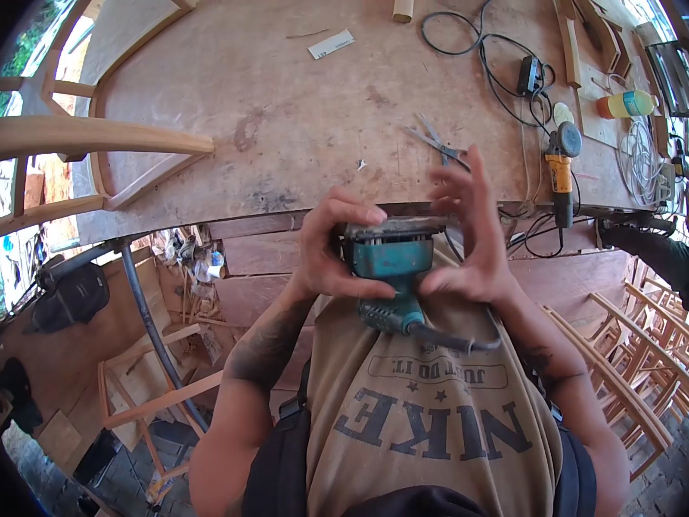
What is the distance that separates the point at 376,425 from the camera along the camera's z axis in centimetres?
18.7

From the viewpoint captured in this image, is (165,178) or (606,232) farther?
(606,232)

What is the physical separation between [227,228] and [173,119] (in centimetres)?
91.8

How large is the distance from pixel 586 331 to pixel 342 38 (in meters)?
2.616

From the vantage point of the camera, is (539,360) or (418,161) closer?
(539,360)

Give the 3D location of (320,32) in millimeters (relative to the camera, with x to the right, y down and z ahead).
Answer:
(-71, -545, 465)

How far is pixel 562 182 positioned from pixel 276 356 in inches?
29.44

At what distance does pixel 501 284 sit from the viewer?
260mm

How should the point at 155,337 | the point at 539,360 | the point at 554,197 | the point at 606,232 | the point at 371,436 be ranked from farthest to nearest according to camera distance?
the point at 606,232
the point at 155,337
the point at 554,197
the point at 539,360
the point at 371,436

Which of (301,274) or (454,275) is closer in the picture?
(454,275)

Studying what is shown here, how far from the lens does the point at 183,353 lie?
5.273 feet

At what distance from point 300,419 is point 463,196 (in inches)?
11.43

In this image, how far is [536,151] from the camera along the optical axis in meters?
0.518

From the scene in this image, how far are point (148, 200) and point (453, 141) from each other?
0.817 meters

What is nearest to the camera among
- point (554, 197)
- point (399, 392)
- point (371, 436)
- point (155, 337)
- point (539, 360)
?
point (371, 436)

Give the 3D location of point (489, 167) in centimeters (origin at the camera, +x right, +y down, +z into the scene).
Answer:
(34.7, -22.0, 54.6)

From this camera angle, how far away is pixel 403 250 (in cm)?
26.0

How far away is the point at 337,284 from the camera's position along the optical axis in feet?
0.889

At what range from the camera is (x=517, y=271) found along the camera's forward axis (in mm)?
1366

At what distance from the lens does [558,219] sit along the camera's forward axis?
0.533m

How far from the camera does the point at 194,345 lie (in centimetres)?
159.9

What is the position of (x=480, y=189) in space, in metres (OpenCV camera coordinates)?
(0.134, -0.069, 0.231)

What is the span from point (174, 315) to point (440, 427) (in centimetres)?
189.4
